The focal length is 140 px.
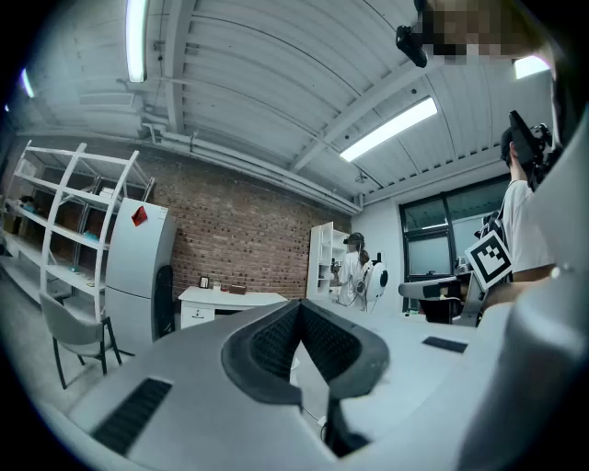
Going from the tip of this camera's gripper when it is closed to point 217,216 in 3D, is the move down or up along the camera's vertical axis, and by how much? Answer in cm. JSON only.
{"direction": "up", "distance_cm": 27.6}

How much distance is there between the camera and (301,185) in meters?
2.244

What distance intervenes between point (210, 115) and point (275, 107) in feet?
2.928

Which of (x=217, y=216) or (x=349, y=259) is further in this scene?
(x=217, y=216)

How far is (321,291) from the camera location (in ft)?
7.096

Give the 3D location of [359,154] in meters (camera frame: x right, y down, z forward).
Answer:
(0.760, -0.957, 1.471)

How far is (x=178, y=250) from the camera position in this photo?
1.422m

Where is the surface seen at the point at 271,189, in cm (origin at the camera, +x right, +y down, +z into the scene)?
(-41.7, -74.3, 227.2)

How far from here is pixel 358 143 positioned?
132.3cm

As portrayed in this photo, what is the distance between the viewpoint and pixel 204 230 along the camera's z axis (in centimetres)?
163.9

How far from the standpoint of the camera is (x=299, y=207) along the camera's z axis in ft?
8.244

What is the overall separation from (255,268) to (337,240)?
1.509m

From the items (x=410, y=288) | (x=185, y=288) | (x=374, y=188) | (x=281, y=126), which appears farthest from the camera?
(x=374, y=188)

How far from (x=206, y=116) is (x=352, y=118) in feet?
6.002

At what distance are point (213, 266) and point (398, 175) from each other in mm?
3372

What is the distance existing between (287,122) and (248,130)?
1.950ft

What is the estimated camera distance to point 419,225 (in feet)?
7.094

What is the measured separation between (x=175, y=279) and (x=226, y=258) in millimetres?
715

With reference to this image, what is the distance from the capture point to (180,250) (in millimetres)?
1441

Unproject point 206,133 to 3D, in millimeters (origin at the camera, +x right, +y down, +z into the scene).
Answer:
(-1339, -1477, 1595)

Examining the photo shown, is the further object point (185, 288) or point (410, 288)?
point (185, 288)

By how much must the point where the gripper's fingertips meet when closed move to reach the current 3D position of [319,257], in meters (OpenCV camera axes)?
(0.360, 0.333, 2.057)

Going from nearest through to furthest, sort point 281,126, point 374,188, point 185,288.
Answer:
point 185,288, point 281,126, point 374,188

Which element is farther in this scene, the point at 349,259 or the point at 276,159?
the point at 276,159

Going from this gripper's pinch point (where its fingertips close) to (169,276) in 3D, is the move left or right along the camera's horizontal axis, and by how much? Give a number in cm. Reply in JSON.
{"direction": "left", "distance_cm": 140.3}

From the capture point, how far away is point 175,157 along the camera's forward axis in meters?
1.495

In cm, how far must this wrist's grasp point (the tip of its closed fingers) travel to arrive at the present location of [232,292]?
176.9
